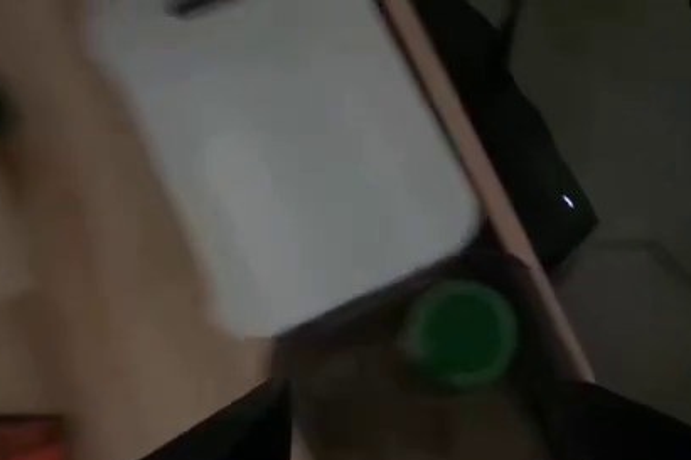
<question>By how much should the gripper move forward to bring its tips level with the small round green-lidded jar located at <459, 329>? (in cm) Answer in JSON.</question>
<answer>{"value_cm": 11.5}</answer>
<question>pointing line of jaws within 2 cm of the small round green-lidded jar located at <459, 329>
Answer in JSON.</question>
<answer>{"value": false}</answer>
